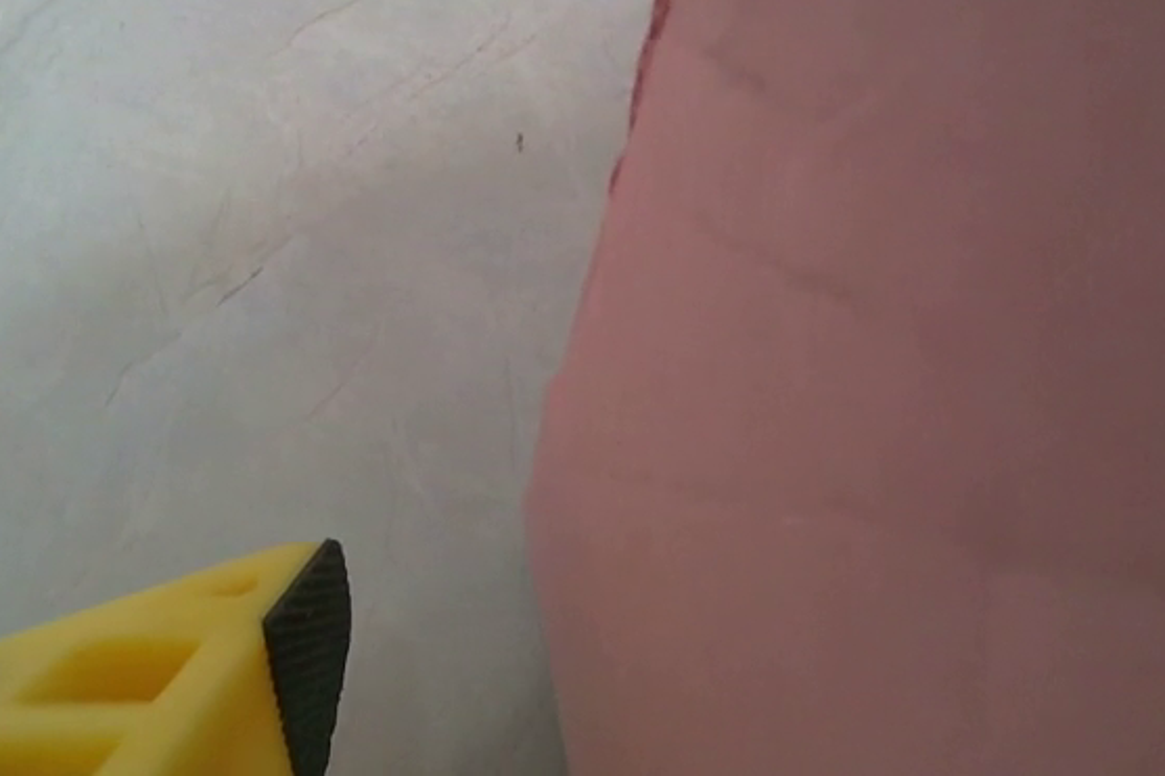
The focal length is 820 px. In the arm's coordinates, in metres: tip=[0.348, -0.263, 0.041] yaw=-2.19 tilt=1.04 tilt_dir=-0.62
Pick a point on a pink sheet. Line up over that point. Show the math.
Pink sheet: pixel (885, 295)
Where the gripper would land: (545, 619)
Error right in the picture: about 0.038 m
Error up in the picture: about 0.026 m
Picture right, in the arm's axes = (cos(yaw), sin(yaw)) = (cos(-2.19), sin(-2.19)) = (-0.580, -0.814)
Picture up, in the arm's axes = (-sin(yaw), cos(yaw)) = (0.814, -0.580)
Move = error right * picture right + error up * picture up = 0.038 * (-0.580, -0.814) + 0.026 * (0.814, -0.580) = (-0.001, -0.046) m
Goal = tip + move = (0.348, -0.263) + (-0.001, -0.046) = (0.347, -0.309) m
Length of the move = sqrt((-0.001)^2 + (-0.046)^2) = 0.046 m
Already lined up (within 0.02 m)? 0.046 >= 0.02, so no
